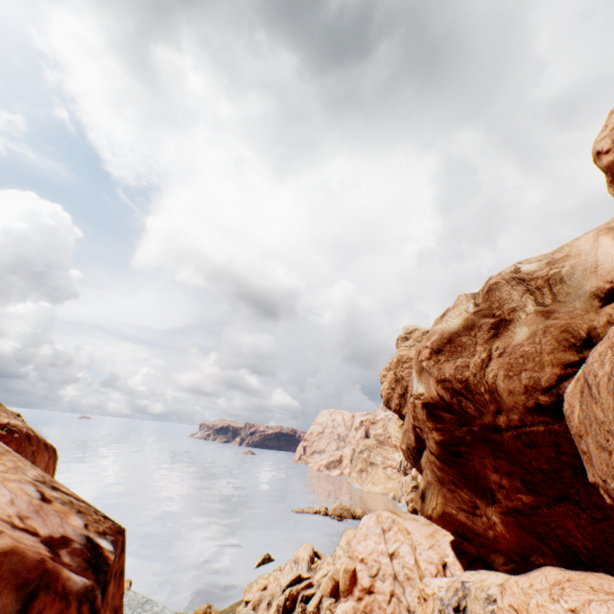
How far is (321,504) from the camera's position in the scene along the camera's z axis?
75062 millimetres

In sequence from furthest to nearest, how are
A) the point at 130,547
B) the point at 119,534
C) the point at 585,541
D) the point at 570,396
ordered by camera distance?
the point at 130,547 > the point at 585,541 > the point at 570,396 > the point at 119,534

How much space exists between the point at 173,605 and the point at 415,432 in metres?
30.0

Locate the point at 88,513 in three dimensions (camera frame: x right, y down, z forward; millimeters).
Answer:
(-5413, 5127, 7613)

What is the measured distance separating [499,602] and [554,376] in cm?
1183

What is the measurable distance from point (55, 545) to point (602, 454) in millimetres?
14821

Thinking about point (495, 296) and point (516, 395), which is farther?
point (495, 296)

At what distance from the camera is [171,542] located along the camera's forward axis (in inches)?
1721

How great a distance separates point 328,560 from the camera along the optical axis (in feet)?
93.0

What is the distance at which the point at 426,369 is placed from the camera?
714 inches

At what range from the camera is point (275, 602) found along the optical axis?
25.3 meters

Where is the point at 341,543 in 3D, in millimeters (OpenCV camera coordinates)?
(3370, 23398, 30375)

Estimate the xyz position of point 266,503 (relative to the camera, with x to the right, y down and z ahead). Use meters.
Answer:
(-9.31, 44.81, 70.12)

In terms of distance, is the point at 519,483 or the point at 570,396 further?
the point at 519,483

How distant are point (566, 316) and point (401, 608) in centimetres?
2438

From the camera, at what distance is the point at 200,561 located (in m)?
39.0

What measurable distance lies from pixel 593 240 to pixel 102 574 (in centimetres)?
1927

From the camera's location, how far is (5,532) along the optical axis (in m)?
4.76

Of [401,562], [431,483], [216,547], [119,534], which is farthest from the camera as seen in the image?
[216,547]

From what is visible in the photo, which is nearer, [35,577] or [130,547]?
[35,577]

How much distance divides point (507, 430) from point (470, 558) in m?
12.7

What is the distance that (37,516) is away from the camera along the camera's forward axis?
6133 millimetres

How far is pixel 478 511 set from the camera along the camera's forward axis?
17.1m
